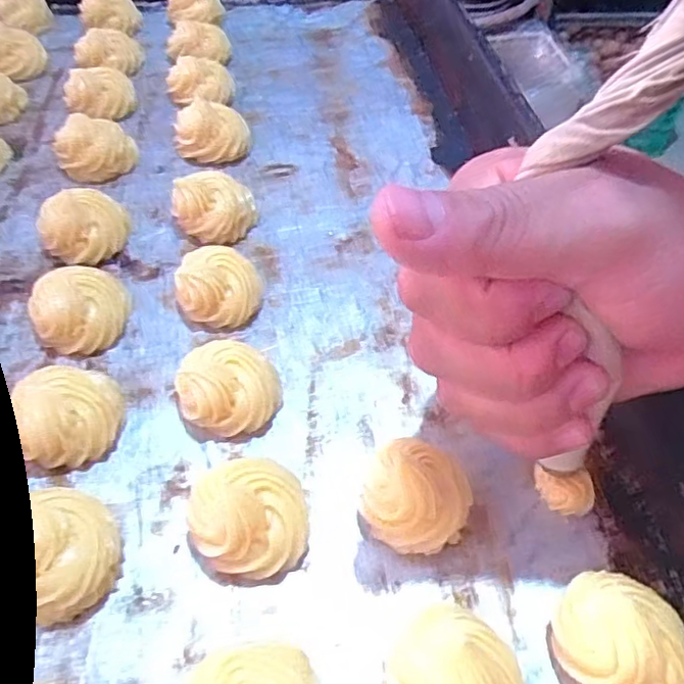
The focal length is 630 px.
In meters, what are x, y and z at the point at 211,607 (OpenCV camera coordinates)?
(-0.042, 0.087, 0.206)

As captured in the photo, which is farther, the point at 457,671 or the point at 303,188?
the point at 303,188

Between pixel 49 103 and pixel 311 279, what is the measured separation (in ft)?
0.74

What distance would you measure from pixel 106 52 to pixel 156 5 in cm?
9.9

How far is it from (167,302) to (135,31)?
0.896 feet

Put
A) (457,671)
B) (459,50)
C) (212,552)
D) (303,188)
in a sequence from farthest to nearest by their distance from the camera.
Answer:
(459,50), (303,188), (212,552), (457,671)

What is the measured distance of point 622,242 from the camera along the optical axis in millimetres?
145

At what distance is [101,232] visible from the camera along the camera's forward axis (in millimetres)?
304

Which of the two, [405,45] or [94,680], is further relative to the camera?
[405,45]

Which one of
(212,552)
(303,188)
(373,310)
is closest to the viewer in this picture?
(212,552)

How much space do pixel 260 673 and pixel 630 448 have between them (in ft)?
0.49

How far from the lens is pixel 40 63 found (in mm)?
417

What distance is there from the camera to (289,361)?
0.27m

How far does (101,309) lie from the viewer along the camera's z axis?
0.891 feet

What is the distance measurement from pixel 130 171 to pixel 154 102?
0.07m

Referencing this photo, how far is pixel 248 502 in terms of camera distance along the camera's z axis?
21.0cm

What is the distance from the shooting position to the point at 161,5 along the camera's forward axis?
19.03 inches

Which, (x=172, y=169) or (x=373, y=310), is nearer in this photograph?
(x=373, y=310)

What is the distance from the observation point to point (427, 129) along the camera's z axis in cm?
38.1

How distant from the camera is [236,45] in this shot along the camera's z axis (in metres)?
0.44

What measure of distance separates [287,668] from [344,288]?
168mm

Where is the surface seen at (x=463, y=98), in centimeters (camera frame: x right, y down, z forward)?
(7.3, -14.6, 38.1)

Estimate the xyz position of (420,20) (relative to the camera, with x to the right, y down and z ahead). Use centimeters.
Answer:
(5.5, -22.5, 44.4)
